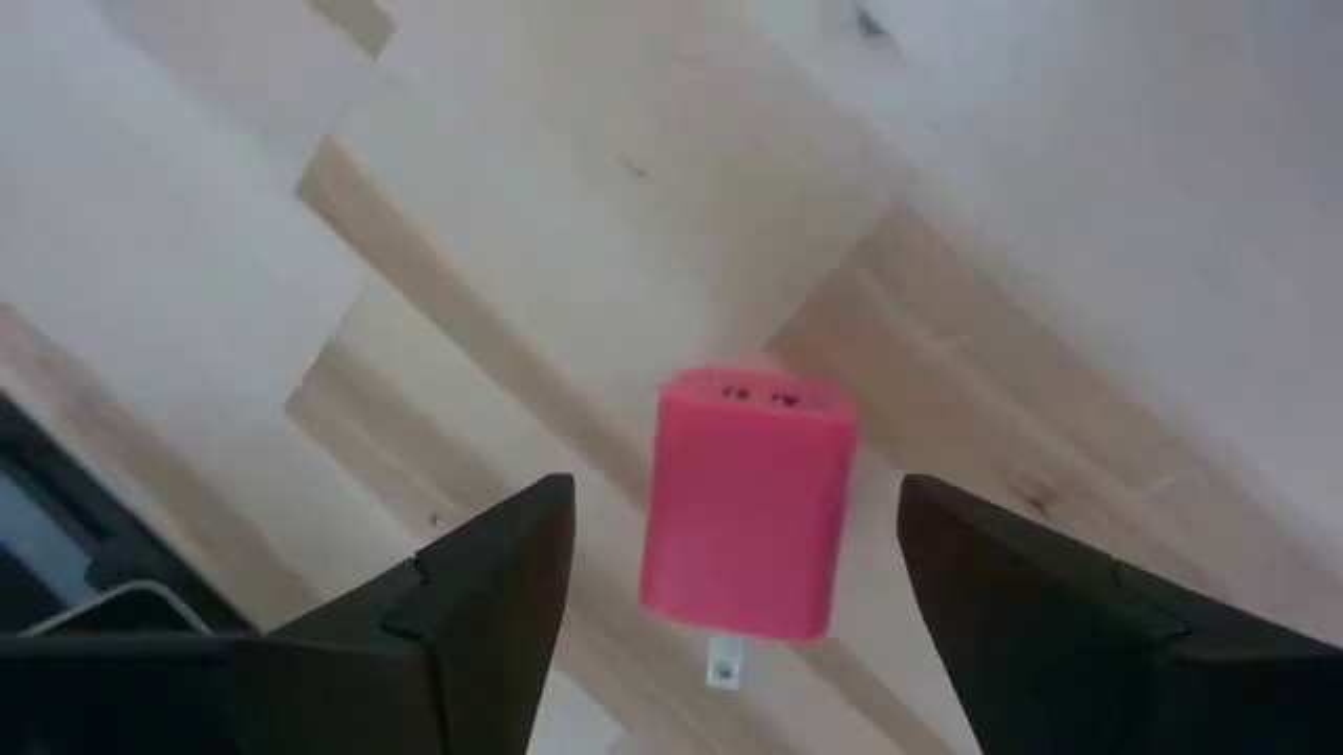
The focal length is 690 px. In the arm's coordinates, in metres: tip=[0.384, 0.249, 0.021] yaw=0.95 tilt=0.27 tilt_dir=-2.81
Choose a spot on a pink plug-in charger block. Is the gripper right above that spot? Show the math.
Pink plug-in charger block: at (750, 504)
Going straight down, the gripper lands at: (738, 497)
Offset right in the picture ≈ 0.003 m
Offset up in the picture ≈ 0.000 m
Picture right, in the arm's axes = (cos(yaw), sin(yaw)) = (cos(0.95), sin(0.95)) = (0.582, 0.813)
Picture up, in the arm's axes = (-sin(yaw), cos(yaw)) = (-0.813, 0.582)
Move = offset right * picture right + offset up * picture up = 0.003 * (0.582, 0.813) + 0.000 * (-0.813, 0.582) = (0.002, 0.002) m
Target = tip + move = (0.384, 0.249) + (0.002, 0.002) = (0.386, 0.251) m
Length of the move = sqrt(0.002^2 + 0.002^2) = 0.003 m
Lined up (within 0.02 m)? 0.003 < 0.02, so yes
